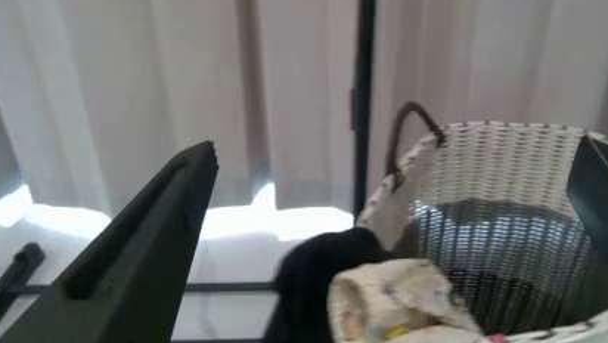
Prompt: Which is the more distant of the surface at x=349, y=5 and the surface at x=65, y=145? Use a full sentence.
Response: In terms of distance to the camera, between the surface at x=349, y=5 and the surface at x=65, y=145 the larger belongs to the surface at x=65, y=145.

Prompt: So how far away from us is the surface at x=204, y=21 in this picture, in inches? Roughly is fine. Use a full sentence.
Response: From the viewpoint of this photo, the surface at x=204, y=21 is 40 in away.

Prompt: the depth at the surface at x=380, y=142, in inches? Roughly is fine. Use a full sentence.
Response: The camera is separated from the surface at x=380, y=142 by 44 in.

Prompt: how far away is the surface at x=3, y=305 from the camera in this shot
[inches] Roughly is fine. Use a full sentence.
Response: From the look of it, the surface at x=3, y=305 is 39 in from the camera.

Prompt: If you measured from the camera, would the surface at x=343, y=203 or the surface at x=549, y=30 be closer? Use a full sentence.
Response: Of the surface at x=343, y=203 and the surface at x=549, y=30, nearest the camera position is the surface at x=549, y=30.

